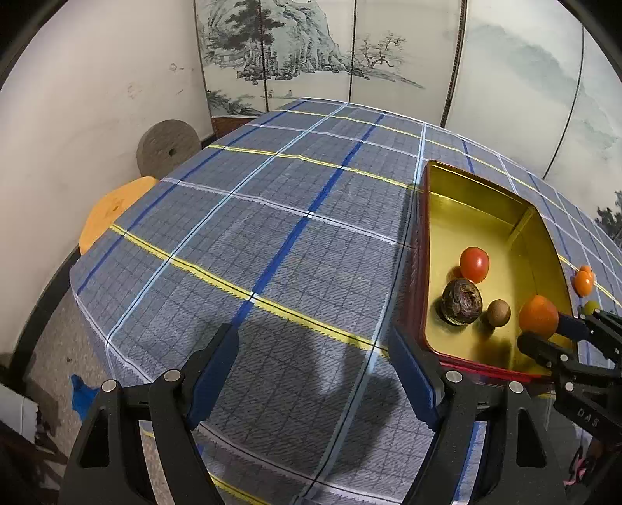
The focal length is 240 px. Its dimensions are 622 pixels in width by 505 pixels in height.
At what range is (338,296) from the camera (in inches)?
7.46

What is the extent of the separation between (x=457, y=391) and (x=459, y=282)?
0.13 metres

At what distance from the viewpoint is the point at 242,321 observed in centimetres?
17.4

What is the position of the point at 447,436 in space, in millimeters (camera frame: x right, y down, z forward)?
(37, 47, 44)

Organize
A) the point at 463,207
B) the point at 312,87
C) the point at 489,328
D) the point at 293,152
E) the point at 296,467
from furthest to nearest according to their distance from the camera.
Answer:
the point at 312,87 → the point at 293,152 → the point at 463,207 → the point at 489,328 → the point at 296,467

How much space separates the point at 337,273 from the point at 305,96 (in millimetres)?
1211

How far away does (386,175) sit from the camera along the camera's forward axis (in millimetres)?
299

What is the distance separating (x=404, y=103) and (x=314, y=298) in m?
0.97

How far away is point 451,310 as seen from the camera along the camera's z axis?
0.530ft

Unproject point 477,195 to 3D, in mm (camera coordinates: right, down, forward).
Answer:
(216, -87, 247)

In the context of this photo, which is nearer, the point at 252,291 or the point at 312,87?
the point at 252,291

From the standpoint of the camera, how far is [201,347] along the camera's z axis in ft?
0.52

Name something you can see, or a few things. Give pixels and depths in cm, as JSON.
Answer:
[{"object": "orange stool", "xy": [113, 210], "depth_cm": 50.9}, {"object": "tin", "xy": [422, 249], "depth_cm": 16.2}, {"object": "small brown fruit", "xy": [498, 312], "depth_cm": 15.4}, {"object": "stone disc", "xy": [168, 148], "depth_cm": 115.2}]

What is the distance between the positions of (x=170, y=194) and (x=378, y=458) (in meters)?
0.36

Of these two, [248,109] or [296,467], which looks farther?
[248,109]

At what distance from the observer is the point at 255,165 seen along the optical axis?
31.2cm

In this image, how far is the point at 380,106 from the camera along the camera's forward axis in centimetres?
85.5

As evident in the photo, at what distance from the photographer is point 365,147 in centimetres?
35.1
